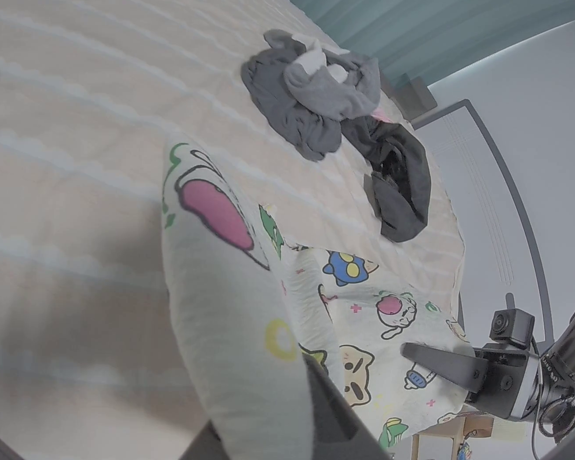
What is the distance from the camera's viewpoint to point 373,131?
538mm

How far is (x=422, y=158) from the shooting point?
48.3 cm

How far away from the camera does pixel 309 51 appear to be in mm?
355

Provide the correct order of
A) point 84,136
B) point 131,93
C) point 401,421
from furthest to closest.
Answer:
1. point 131,93
2. point 84,136
3. point 401,421

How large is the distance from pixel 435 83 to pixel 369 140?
1522 millimetres

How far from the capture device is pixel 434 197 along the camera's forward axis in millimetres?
820

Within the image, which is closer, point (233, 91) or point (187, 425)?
point (187, 425)

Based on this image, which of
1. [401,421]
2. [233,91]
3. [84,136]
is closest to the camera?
[401,421]

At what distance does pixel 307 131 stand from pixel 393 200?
254mm

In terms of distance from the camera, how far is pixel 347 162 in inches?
18.72

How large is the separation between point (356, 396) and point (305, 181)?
0.290 metres

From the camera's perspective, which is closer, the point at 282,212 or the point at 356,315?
the point at 356,315

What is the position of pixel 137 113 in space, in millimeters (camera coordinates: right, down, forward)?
(-154, -122, 194)

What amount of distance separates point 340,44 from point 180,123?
1475mm

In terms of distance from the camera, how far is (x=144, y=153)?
7.52 inches

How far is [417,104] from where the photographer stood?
54.97 inches

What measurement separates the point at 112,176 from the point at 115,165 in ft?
0.037

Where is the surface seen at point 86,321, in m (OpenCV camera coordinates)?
(-0.144, 0.065, 0.121)

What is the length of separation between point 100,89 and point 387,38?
1632mm

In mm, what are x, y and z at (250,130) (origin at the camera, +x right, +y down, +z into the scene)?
(-51, -139, 303)

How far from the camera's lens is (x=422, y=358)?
0.449 feet

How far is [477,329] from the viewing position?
82.9 centimetres

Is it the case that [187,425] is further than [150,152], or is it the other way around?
[150,152]
